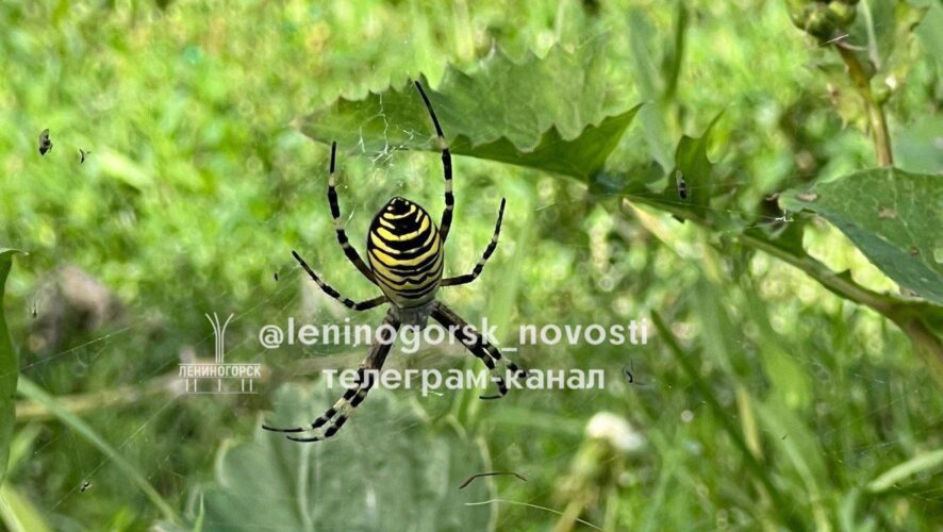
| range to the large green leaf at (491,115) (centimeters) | 21.7 |
